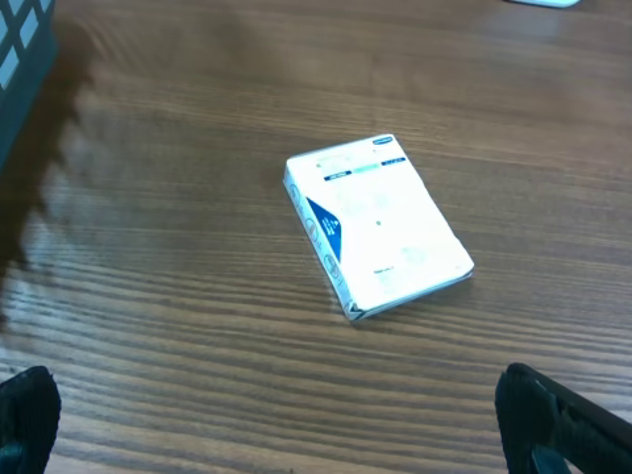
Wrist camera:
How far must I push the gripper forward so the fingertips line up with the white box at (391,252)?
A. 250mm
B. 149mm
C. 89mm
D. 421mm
B. 149mm
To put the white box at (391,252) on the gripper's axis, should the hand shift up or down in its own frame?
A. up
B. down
B. down
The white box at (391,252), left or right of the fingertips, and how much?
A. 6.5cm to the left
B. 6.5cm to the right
B. 6.5cm to the right
